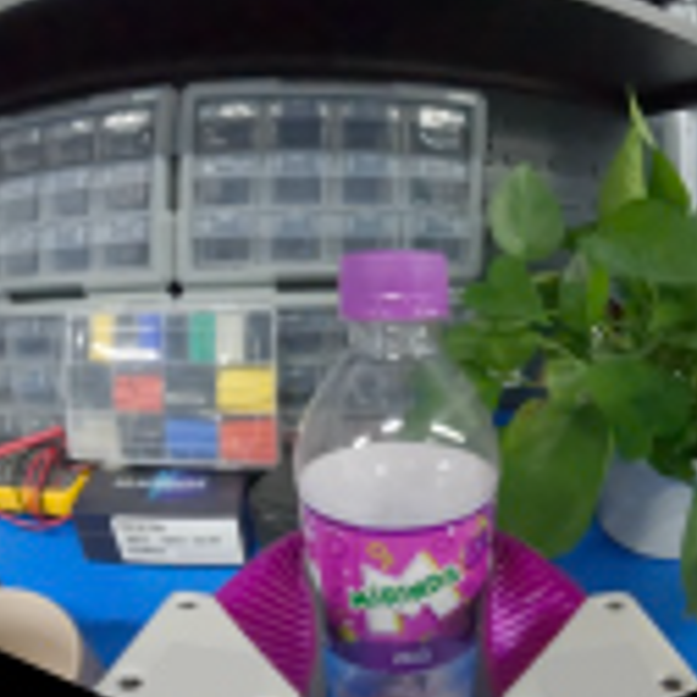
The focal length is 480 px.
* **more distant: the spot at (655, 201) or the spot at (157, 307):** the spot at (157, 307)
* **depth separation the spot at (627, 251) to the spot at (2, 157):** 14.4 centimeters
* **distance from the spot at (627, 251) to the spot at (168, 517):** 34.2 centimeters
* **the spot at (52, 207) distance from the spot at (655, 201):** 48.3 centimeters
